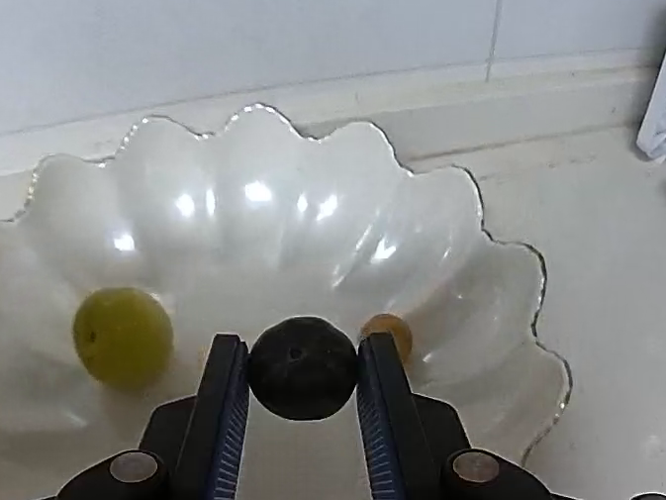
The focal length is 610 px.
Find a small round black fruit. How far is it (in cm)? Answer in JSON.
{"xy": [301, 368], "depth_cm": 11.3}
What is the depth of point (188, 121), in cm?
38.2
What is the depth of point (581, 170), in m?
0.41
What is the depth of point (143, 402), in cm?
27.8
